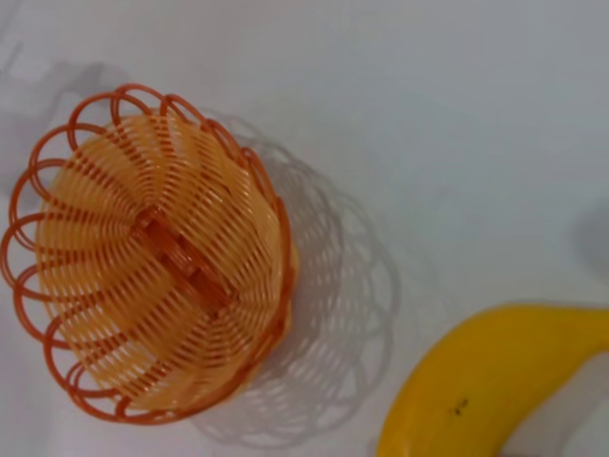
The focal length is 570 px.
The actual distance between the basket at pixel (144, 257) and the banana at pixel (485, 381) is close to 176 millimetres.
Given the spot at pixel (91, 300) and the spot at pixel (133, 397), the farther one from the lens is the spot at pixel (91, 300).
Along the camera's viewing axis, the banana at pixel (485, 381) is 186 millimetres out.
